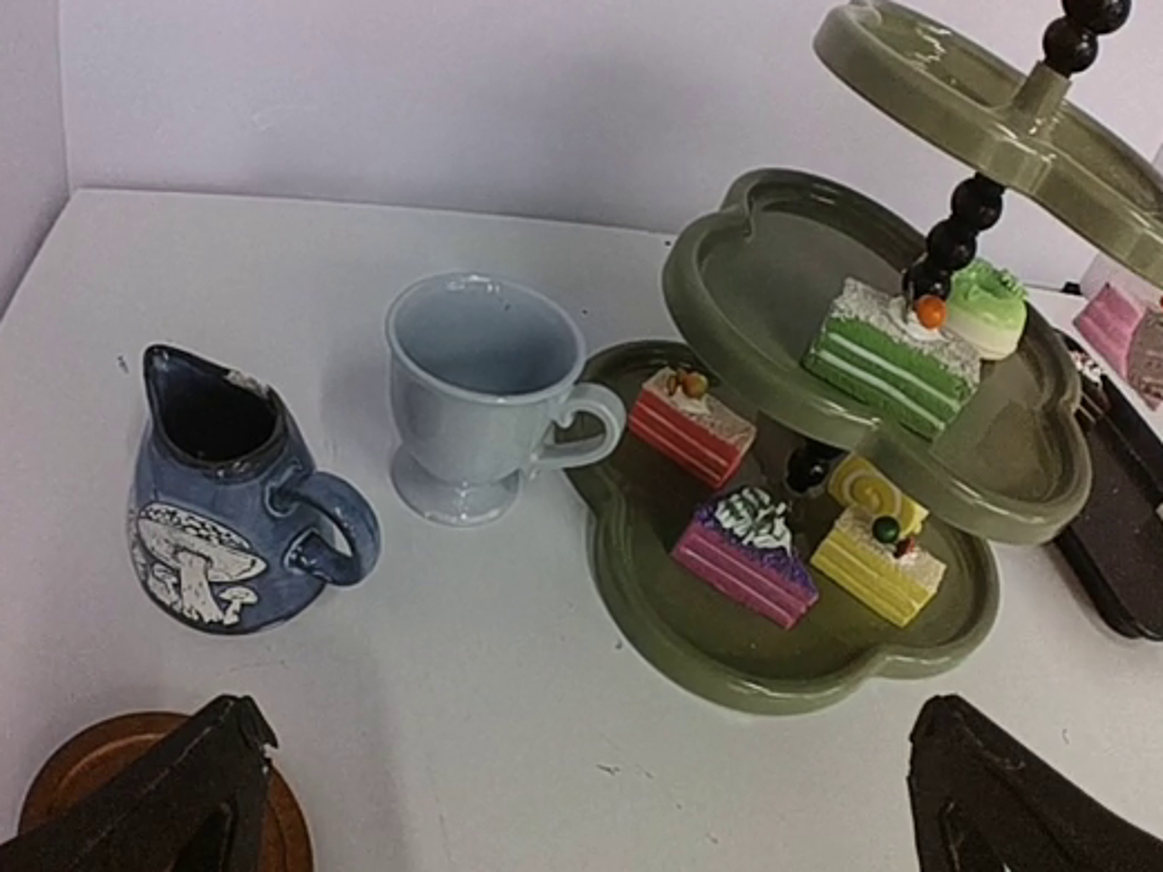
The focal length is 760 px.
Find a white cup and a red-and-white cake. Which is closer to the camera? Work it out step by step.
White cup: at (488, 354), depth: about 35.9 cm
Red-and-white cake: at (676, 416), depth: about 40.5 cm
Compare the depths: 35.9 < 40.5
Answer: white cup
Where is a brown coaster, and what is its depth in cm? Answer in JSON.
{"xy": [81, 768], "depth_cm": 20.5}
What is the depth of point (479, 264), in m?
0.534
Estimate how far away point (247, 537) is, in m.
0.257
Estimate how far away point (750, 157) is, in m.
0.632
